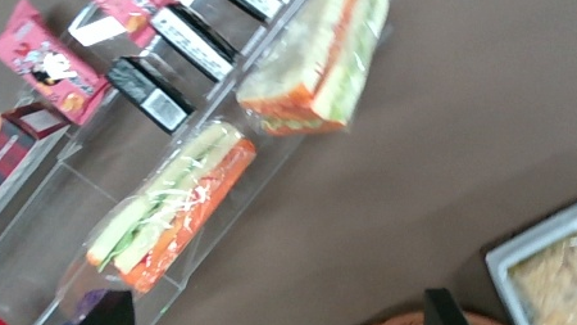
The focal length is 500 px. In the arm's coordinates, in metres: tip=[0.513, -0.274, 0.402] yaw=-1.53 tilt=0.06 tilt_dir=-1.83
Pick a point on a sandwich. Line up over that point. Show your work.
Sandwich: pixel (304, 87)
Spot straight below the gripper: (287, 119)
Error right in the picture ≈ 0.012 m
Error up in the picture ≈ 0.054 m
Picture right, in the arm's axes = (cos(yaw), sin(yaw)) = (cos(-1.53), sin(-1.53)) = (0.041, -0.999)
Picture up, in the arm's axes = (-sin(yaw), cos(yaw)) = (0.999, 0.041)
Move = error right × picture right + error up × picture up = 0.012 × (0.041, -0.999) + 0.054 × (0.999, 0.041) = (0.054, -0.010) m
New position = tip + move = (0.513, -0.274) + (0.054, -0.010) = (0.567, -0.284) m
Distance to move = √(0.054² + (-0.010)²) = 0.055 m
Already lined up (within 0.02 m)? 0.055 ≥ 0.02, so no
